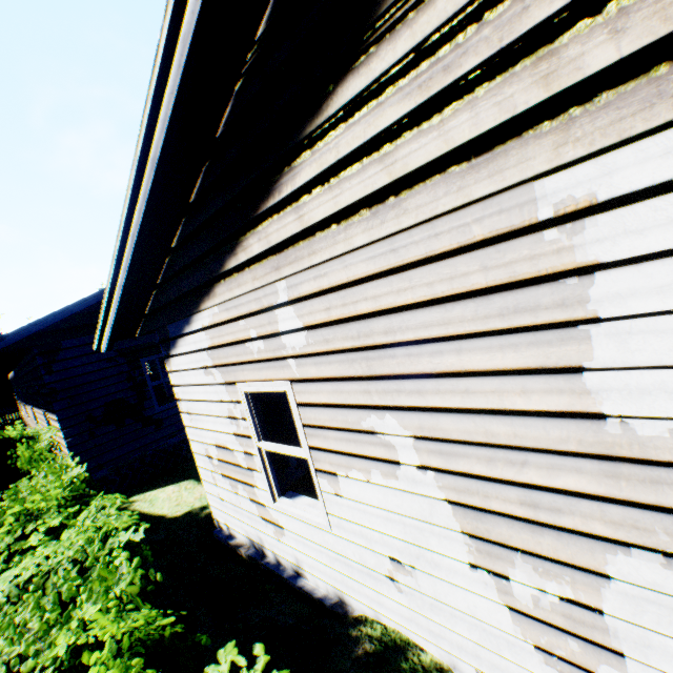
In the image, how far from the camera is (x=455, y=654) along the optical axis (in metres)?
2.67

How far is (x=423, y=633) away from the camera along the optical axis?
2871 millimetres

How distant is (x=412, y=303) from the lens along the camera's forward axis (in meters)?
2.17

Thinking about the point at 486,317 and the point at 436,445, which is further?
the point at 436,445

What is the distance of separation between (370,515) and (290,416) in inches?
157

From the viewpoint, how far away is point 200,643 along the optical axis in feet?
6.59

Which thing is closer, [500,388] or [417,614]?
[500,388]

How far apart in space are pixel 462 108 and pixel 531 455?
1900 millimetres

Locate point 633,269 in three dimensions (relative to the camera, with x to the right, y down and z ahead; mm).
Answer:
(1262, -284, 1430)

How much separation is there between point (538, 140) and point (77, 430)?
10517 mm

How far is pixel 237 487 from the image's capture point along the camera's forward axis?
15.5 feet

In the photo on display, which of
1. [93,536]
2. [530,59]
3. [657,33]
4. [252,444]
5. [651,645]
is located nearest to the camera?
[657,33]

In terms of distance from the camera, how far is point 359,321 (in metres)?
2.51

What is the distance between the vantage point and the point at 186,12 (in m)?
2.15

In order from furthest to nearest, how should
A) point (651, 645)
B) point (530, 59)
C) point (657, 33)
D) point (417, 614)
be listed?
point (417, 614) → point (651, 645) → point (530, 59) → point (657, 33)

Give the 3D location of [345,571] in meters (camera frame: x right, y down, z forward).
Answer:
(0.09, 2.39, 3.43)

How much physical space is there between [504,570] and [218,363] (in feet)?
11.3

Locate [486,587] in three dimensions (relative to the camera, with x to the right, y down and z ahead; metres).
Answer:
(1.04, 1.73, 2.32)

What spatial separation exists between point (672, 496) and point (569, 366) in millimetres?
701

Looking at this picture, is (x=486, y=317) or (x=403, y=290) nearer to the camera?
(x=486, y=317)

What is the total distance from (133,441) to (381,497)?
8791mm

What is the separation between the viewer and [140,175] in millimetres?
3074

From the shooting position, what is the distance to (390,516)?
110 inches
